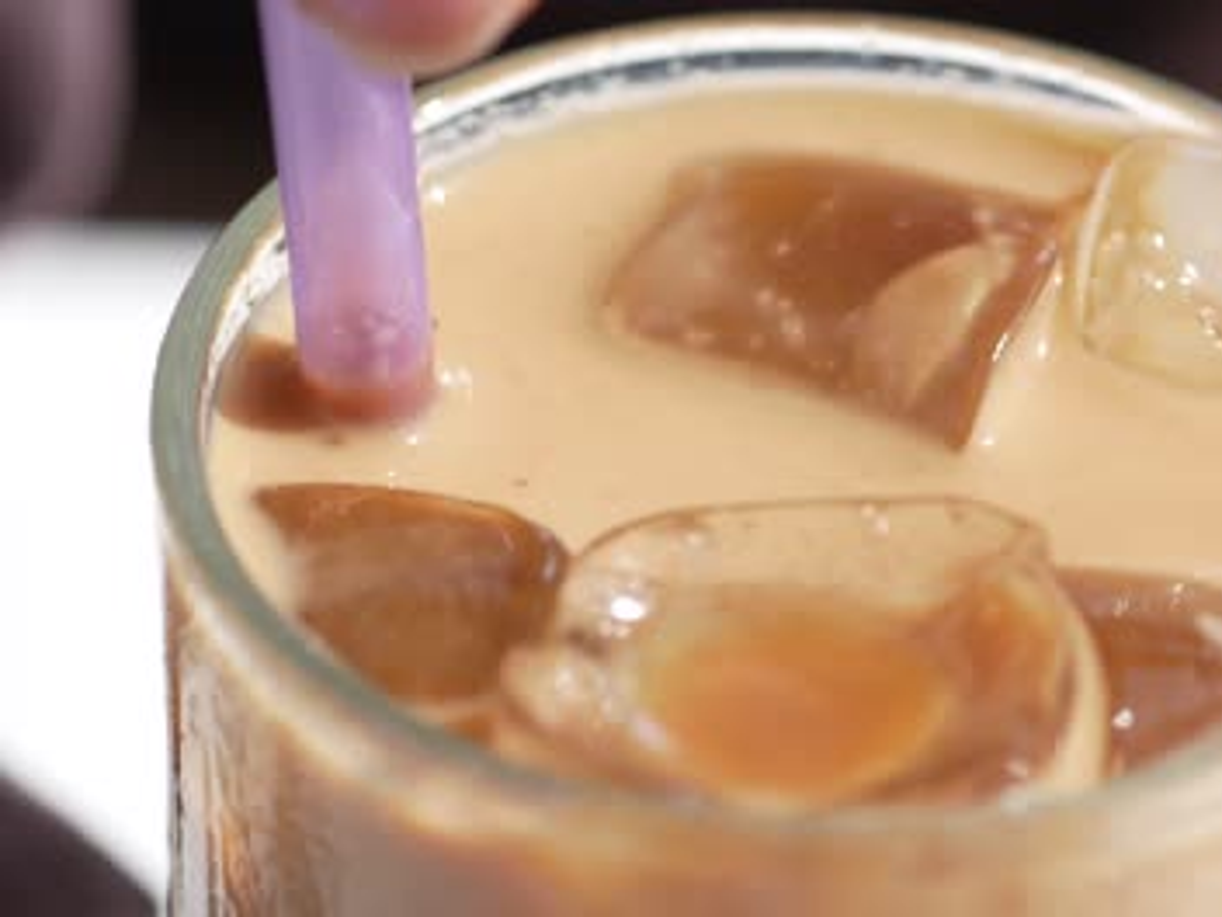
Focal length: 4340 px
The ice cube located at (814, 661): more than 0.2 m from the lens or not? Yes
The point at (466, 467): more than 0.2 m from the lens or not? Yes
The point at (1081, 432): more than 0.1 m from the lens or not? Yes
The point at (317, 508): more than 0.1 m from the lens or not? Yes
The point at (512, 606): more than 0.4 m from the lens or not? No
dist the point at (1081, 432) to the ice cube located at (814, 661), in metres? Approx. 0.033 m
